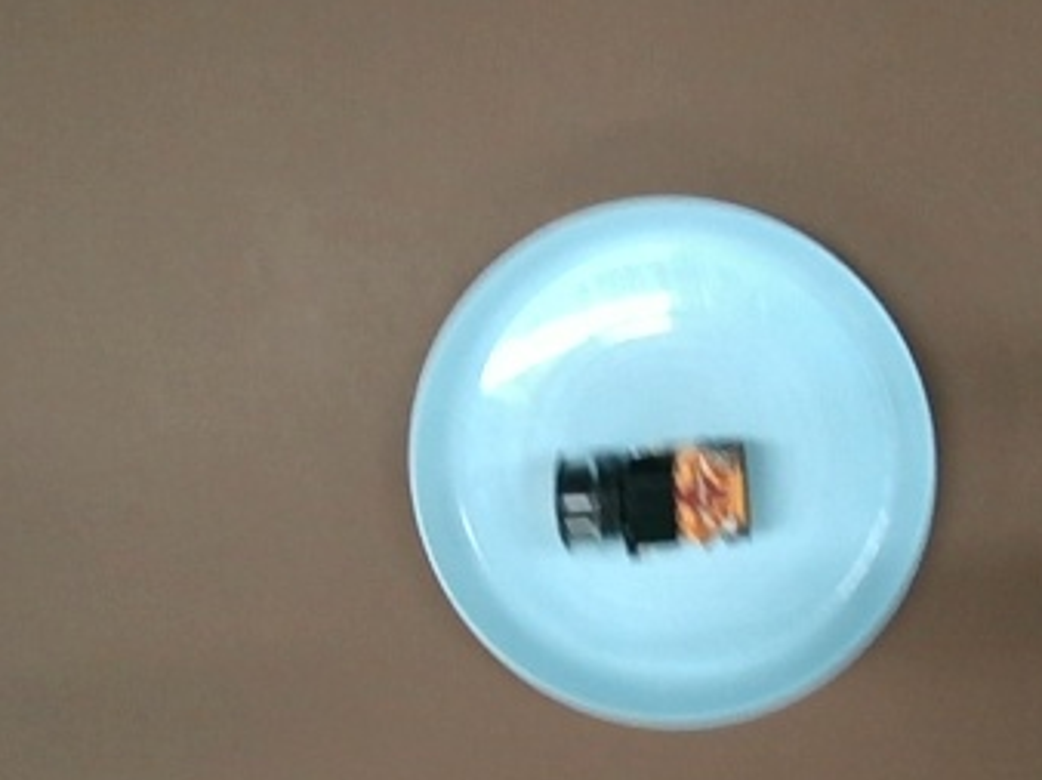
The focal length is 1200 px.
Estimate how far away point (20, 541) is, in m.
0.464
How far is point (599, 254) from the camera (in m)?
0.422
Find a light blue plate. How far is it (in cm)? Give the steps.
Pixel: (658, 322)
Edge pixels: (673, 198), (673, 726)
Apparent span = 726 - 198 = 528 px
Actual span ≈ 18.8 cm
Depth = focal length · actual span / apparent span = 1200 · 18.8 / 528 = 42.7 cm
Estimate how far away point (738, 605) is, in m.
0.439
